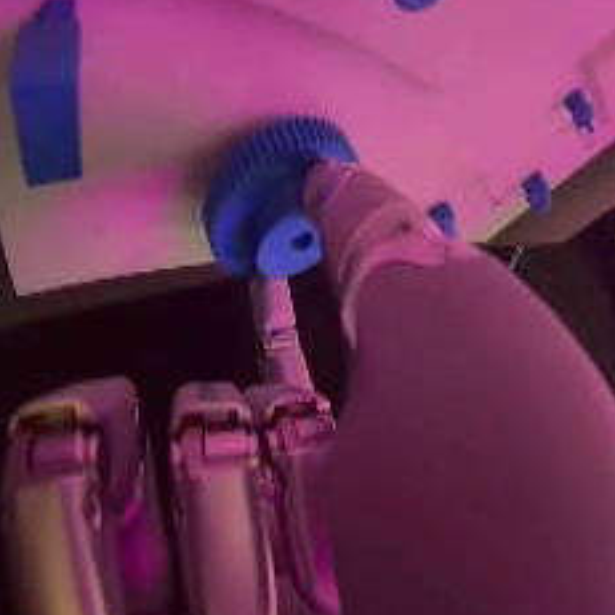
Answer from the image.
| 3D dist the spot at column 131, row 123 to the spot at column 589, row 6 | 17.0 centimeters. |
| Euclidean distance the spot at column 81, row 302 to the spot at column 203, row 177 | 8.0 centimeters. |
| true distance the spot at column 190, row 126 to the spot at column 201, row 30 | 2.7 centimeters. |
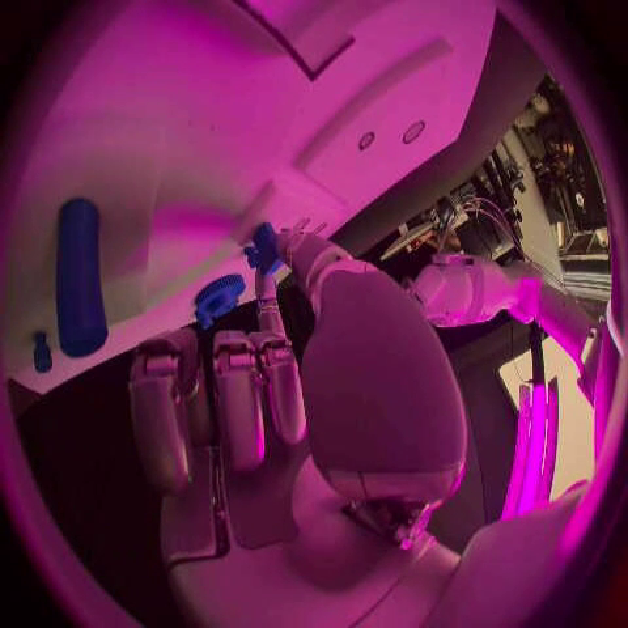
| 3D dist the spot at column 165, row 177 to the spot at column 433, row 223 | 166.1 centimeters. |
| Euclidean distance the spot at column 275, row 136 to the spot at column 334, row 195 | 8.4 centimeters. |
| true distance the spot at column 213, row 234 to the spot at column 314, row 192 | 8.0 centimeters. |
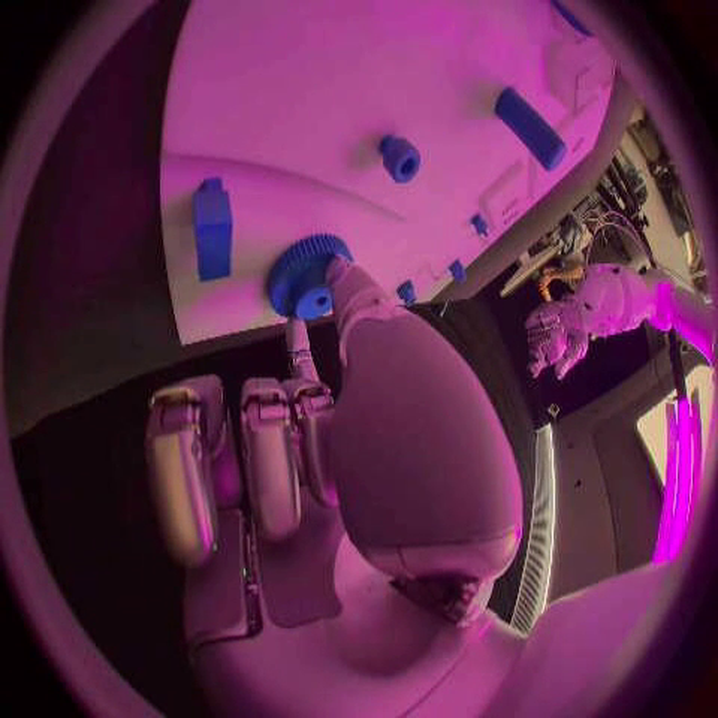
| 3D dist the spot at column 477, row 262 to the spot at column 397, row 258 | 25.3 centimeters. |
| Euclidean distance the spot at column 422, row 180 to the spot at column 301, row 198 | 6.9 centimeters. |
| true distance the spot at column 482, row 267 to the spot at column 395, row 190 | 38.3 centimeters. |
